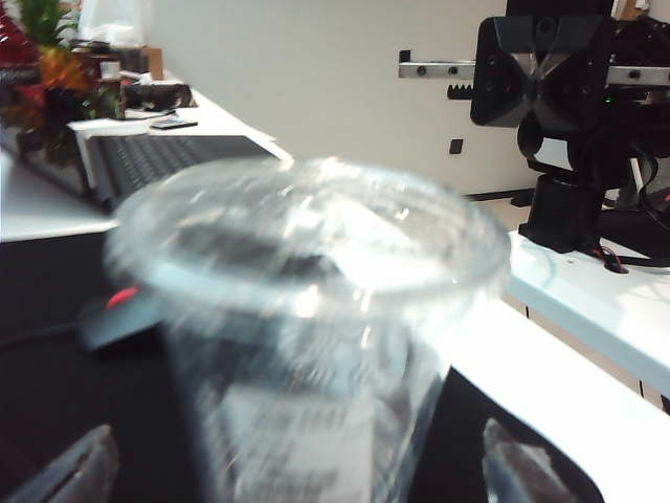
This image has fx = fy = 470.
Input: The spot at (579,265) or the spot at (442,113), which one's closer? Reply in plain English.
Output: Pretty sure it's the spot at (579,265).
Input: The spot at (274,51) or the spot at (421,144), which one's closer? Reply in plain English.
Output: Pretty sure it's the spot at (274,51).
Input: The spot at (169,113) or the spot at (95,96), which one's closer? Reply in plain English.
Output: Pretty sure it's the spot at (95,96).
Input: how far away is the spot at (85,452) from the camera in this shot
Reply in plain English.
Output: The camera is 0.087 m from the spot at (85,452).
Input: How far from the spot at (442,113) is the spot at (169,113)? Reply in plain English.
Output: They're about 1.995 m apart.
